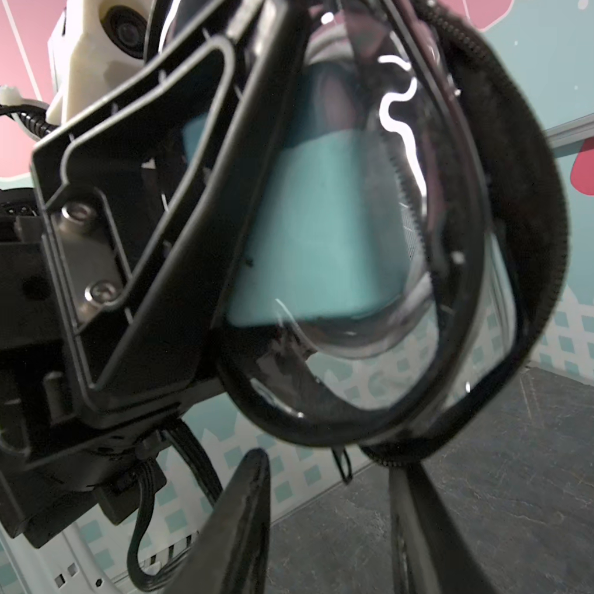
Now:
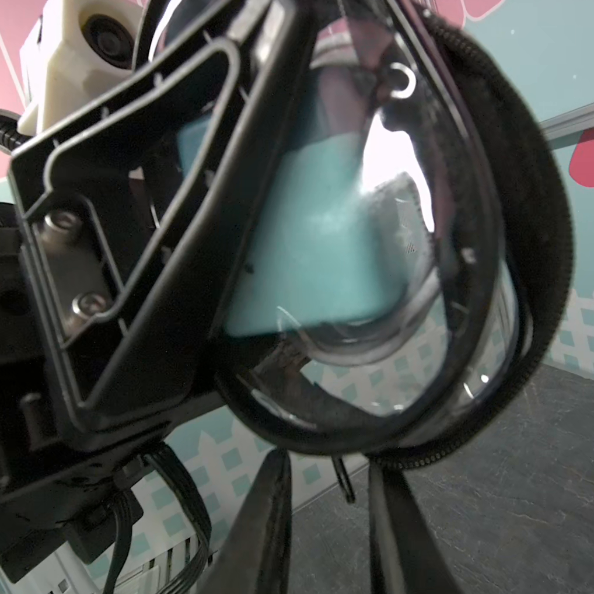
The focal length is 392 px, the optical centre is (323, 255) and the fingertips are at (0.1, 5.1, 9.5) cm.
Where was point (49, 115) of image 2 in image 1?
[71, 106]
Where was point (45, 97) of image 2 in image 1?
[68, 89]
